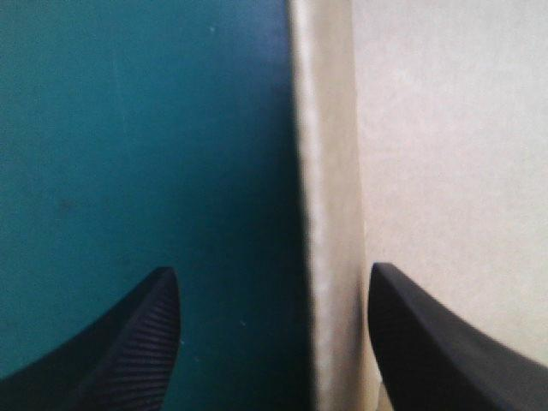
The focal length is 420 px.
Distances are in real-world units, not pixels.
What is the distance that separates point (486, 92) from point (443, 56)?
20 mm

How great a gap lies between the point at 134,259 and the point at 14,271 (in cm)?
5.7

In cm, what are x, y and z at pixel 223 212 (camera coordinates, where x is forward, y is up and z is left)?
(17.5, -1.2, 2.0)

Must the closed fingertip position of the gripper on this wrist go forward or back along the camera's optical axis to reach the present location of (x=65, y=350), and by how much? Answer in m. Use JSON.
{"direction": "back", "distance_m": 0.044}

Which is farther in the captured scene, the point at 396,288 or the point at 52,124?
the point at 52,124

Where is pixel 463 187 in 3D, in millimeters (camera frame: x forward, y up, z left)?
(160, -1, -72)

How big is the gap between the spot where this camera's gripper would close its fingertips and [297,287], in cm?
5.9

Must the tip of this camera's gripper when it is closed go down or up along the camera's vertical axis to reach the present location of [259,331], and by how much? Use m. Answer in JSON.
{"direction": "down", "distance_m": 0.032}

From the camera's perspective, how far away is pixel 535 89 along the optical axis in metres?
0.151

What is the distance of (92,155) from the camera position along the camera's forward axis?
0.176 meters

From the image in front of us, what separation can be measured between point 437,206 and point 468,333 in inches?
3.42

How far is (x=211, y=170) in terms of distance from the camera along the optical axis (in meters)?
0.172

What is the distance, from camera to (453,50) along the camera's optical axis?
15.2 centimetres

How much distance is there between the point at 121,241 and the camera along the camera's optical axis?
18.2cm

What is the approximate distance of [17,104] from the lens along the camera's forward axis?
0.574ft

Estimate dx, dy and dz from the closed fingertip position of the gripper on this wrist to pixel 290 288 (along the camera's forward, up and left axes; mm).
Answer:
(58, -12, -7)

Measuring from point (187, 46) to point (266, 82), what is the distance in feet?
0.110

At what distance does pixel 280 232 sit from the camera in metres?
0.173

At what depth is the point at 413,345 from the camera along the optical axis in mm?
88

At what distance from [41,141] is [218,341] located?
0.113 metres

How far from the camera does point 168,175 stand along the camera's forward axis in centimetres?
17.4

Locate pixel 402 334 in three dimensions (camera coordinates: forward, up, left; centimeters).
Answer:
(9.4, -3.3, -2.9)

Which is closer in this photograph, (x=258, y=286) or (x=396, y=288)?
(x=396, y=288)

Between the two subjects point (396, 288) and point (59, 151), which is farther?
point (59, 151)

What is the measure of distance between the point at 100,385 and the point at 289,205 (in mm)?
110
